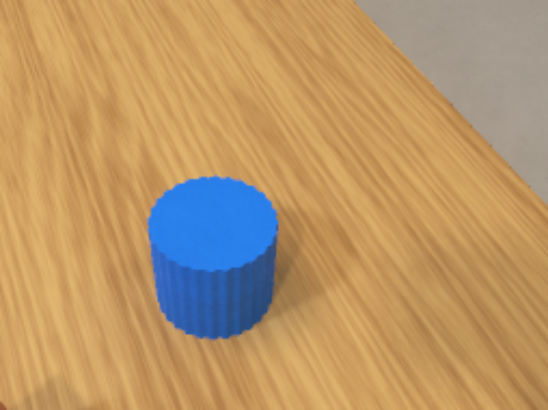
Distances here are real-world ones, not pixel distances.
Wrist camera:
A straight line from the spot at (354, 52) to the spot at (441, 402) would be 5.9 inches long.
From the spot at (201, 61) to the cap located at (214, 255) it is 4.8 inches.
Looking at the cap located at (214, 255) and the spot at (354, 52), the camera sits closer to the cap located at (214, 255).
The camera is separated from the spot at (160, 285) by 6.8 inches.
The distance between the lens and the spot at (441, 402) is 6.6 inches.
From the viewpoint of this photo, the spot at (108, 72) is 10.0 inches away.
